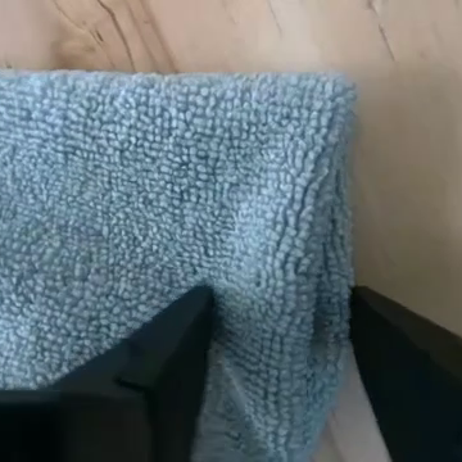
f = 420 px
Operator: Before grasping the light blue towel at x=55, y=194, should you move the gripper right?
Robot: No.
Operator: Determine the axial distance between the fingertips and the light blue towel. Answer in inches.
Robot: 0.5 inches more.
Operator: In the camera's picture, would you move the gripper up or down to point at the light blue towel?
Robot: Up, as the camera sees it.
